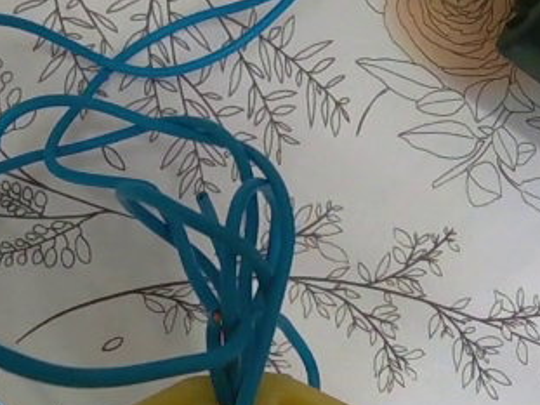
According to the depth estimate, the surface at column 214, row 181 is 13 cm from the camera.
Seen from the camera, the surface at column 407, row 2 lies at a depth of 14 cm.
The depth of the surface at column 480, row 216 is 15 cm.
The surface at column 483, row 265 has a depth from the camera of 15 cm.
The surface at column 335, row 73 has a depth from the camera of 14 cm.
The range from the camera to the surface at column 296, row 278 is 13 cm.
